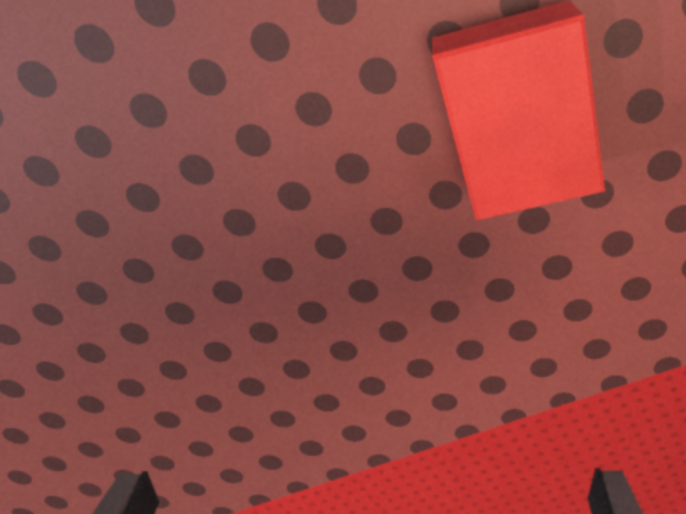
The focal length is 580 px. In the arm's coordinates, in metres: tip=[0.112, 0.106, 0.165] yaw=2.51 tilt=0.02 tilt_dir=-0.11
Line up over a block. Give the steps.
Block: at (521, 108)
Spot straight below the gripper: (397, 226)
Offset right in the picture ≈ 0.037 m
Offset up in the picture ≈ 0.052 m
Picture right, in the arm's axes = (cos(yaw), sin(yaw)) = (cos(2.51), sin(2.51)) = (-0.807, 0.590)
Picture up, in the arm's axes = (-sin(yaw), cos(yaw)) = (-0.590, -0.807)
Move = offset right × picture right + offset up × picture up = 0.037 × (-0.807, 0.590) + 0.052 × (-0.590, -0.807) = (-0.061, -0.020) m
Target = tip + move = (0.112, 0.106) + (-0.061, -0.020) = (0.051, 0.086) m
Distance to move = √((-0.061)² + (-0.020)²) = 0.064 m
Already lined up (within 0.02 m)? 0.064 ≥ 0.02, so no
